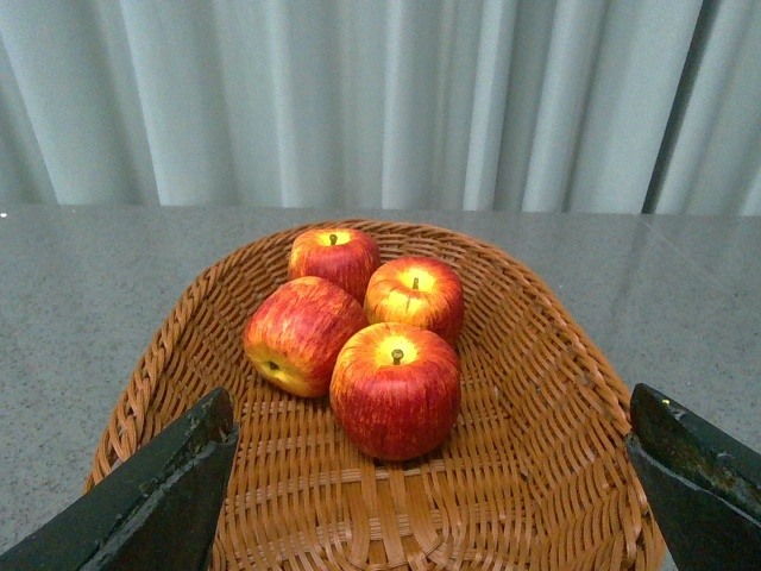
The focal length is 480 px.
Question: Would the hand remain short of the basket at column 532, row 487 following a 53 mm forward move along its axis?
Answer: Yes.

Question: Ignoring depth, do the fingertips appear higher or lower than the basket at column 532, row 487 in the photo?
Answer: Higher.

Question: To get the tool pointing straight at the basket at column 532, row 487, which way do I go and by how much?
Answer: 67 mm right; 138 mm down.

